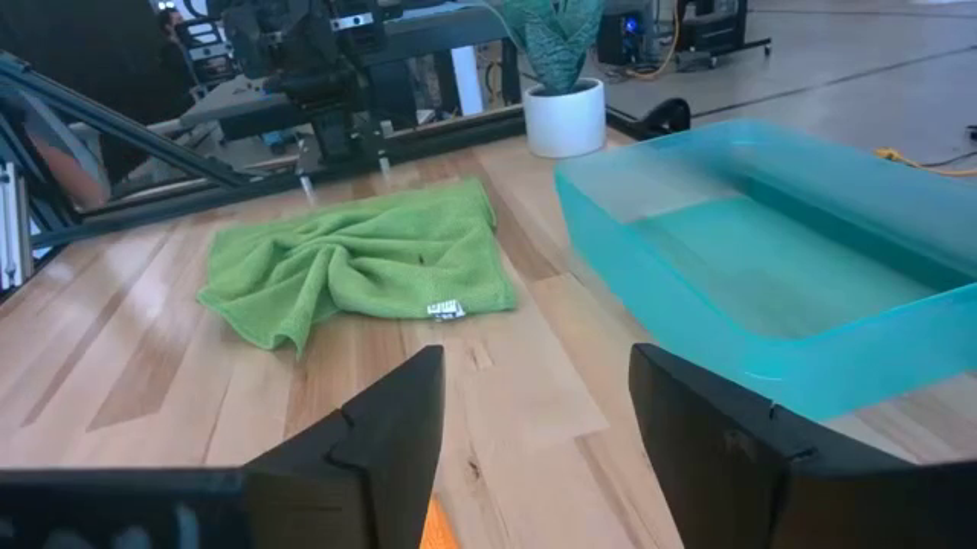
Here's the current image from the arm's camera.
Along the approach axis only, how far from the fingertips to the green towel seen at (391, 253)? Looks like 33.8cm.
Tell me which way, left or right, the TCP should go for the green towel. I'd say left.
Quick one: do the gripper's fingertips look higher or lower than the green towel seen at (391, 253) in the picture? In the picture, the gripper's fingertips appear lower than the green towel seen at (391, 253).
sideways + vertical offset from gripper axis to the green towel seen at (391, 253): Shift 9.9cm left and 8.5cm down.
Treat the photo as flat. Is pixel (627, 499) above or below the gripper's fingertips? Pixel (627, 499) appears below the gripper's fingertips in the photo.
